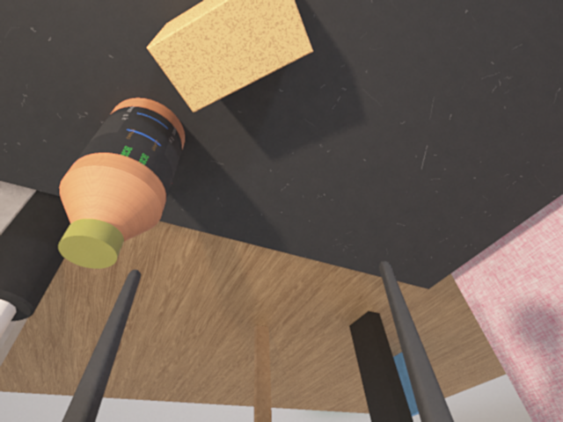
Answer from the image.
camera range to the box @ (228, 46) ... 17.6 cm
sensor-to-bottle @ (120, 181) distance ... 18.4 cm
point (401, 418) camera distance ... 197.3 cm
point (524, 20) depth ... 22.8 cm
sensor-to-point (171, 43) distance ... 17.3 cm
